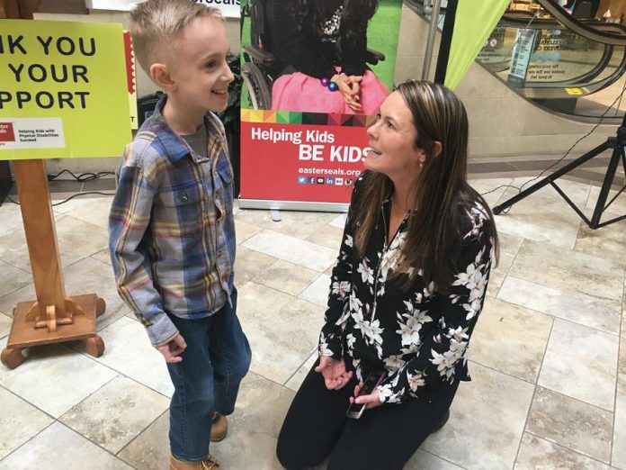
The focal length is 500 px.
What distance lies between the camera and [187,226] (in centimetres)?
115

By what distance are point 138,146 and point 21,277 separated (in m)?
1.90

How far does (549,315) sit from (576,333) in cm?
16

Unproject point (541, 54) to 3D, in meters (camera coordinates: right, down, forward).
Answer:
(2.36, -1.86, 5.20)

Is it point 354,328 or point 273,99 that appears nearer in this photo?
point 354,328

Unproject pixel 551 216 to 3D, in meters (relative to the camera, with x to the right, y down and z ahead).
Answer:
(1.76, -0.14, 3.71)

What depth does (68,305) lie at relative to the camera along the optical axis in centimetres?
210

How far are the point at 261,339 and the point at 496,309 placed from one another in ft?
3.96

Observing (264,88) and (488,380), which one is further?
(264,88)

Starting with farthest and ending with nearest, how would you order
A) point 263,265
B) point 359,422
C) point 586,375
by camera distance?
point 263,265 → point 586,375 → point 359,422

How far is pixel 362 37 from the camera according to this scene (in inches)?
121

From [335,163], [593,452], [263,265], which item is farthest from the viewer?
[335,163]

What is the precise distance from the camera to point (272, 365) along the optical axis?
206cm

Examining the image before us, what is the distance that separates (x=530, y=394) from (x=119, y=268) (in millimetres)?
1667

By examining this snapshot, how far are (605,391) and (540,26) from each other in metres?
4.16

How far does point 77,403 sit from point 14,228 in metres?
1.69

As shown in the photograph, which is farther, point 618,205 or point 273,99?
point 618,205

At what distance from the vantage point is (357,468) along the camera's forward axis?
139 centimetres

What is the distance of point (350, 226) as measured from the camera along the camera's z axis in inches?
61.4

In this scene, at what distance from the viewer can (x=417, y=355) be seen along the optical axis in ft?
4.73

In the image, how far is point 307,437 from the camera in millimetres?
1556

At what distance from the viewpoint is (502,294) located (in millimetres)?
2674

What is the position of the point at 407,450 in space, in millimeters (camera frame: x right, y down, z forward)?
(271, 615, 1439)
